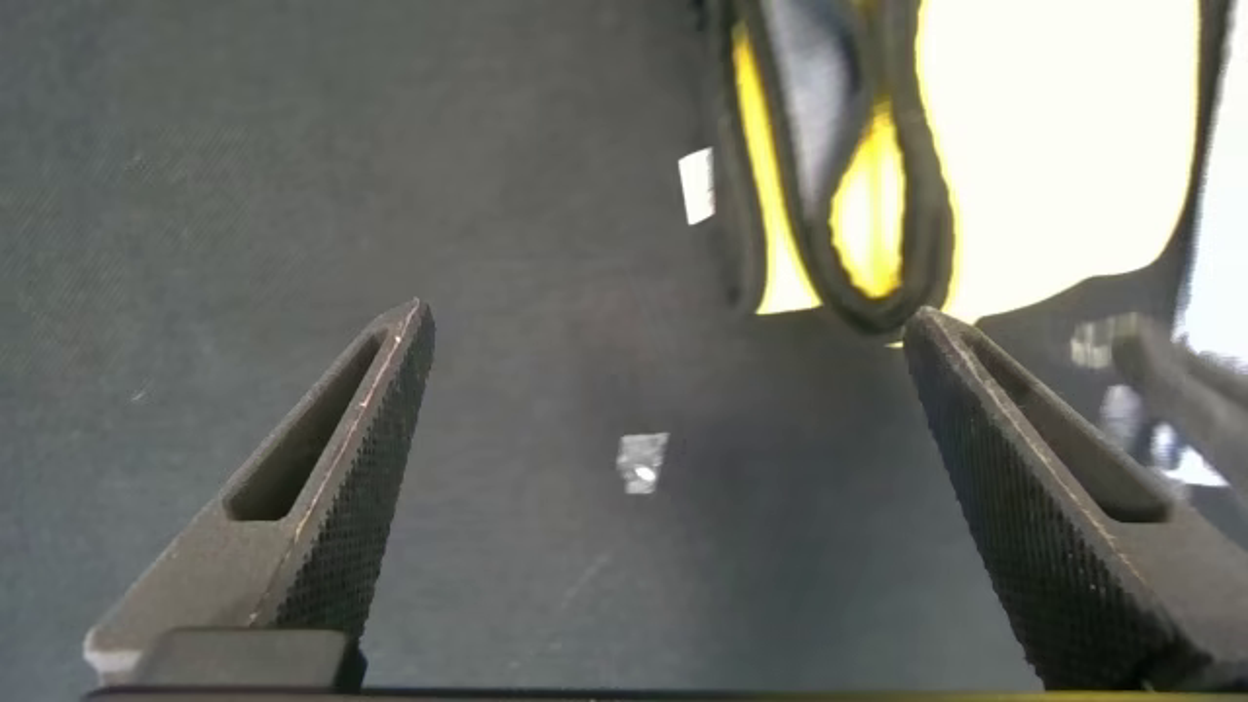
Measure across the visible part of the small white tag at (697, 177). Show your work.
True span ~ 2.5 cm
Edges: (694, 152), (702, 220)
Span in the image = sqrt((702 - 694)**2 + (220 - 152)**2) = 68 px
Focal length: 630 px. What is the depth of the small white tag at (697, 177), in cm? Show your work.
Distance from the camera = focal length * true span / span in the image = 630 * 2.5 / 68 = 23.2 cm
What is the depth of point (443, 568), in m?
0.27
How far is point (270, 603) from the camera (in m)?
0.07
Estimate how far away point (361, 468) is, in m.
0.09
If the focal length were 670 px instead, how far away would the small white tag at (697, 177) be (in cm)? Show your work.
Distance from the camera = focal length * true span / span in the image = 670 * 2.5 / 68 = 24.6 cm
